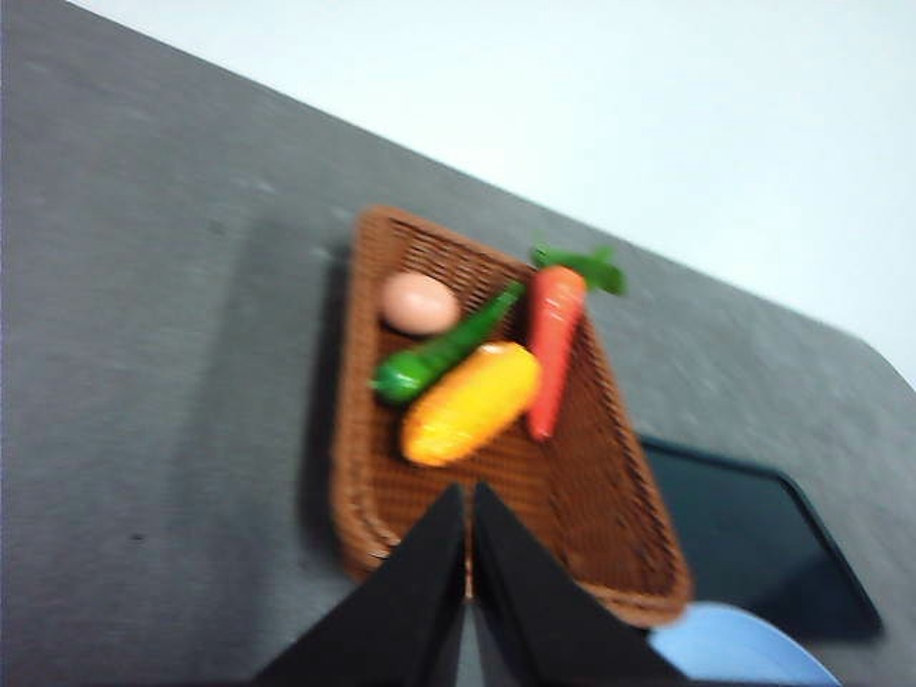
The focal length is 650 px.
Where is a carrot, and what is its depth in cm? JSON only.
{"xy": [550, 345], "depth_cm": 46.5}
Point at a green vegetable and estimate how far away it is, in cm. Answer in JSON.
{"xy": [441, 351], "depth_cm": 42.1}
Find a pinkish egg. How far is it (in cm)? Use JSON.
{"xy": [420, 302], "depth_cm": 44.5}
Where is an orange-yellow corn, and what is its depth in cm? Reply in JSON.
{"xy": [470, 402], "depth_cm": 37.6}
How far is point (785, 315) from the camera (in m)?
1.010
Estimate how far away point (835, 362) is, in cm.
95.6
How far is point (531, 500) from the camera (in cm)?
41.0
